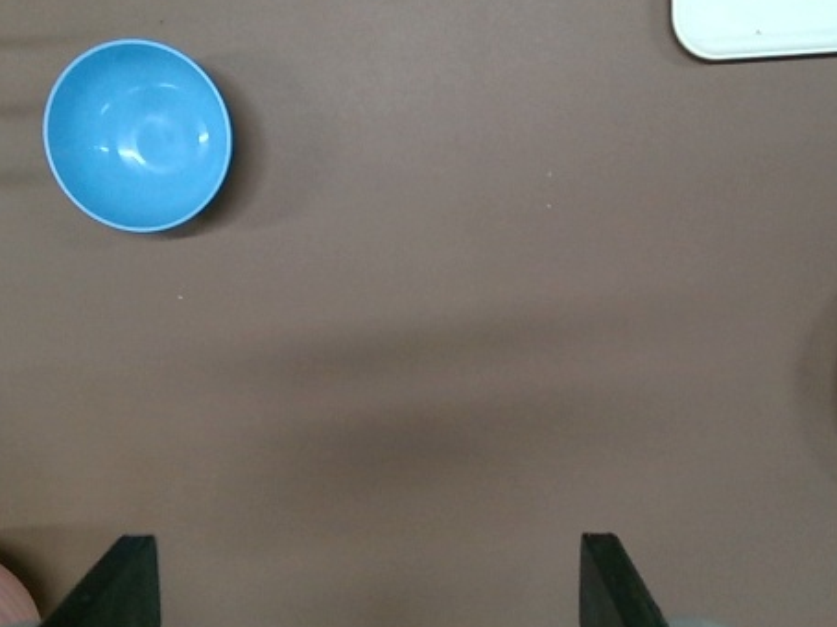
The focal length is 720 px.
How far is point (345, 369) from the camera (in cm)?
58.4
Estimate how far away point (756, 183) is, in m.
0.56
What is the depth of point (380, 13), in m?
0.54
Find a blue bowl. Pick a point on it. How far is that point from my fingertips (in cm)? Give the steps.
Where the fingertips would meet: pixel (372, 549), depth ≈ 16.4 cm
Blue bowl: pixel (135, 122), depth ≈ 54.3 cm
Forward = object depth − fingertip depth = 54.3 − 16.4 = 37.9 cm
Right of the fingertips ≈ -20.5 cm
Down from the fingertips ≈ -18.2 cm
Straight-line distance = √(forward² + right² + down²) = √(37.9² + (-20.5)² + (-18.2)²) = 46.8 cm
